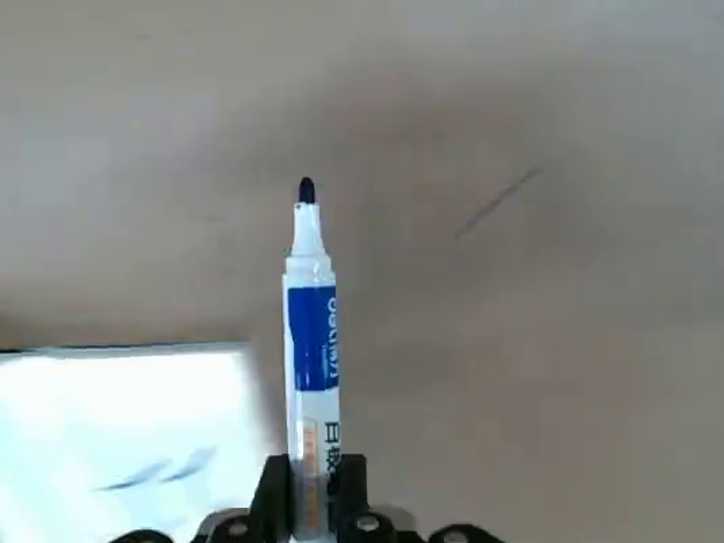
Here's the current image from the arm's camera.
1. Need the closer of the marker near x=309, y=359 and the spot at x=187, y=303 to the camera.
marker near x=309, y=359
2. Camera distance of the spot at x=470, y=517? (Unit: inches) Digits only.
11.2
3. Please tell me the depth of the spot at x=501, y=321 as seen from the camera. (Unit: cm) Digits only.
23.4
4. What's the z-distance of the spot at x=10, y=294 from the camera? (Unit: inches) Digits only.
12.2
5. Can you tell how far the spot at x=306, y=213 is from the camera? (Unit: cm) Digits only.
13.5
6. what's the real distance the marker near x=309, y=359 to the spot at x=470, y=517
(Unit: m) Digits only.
0.205
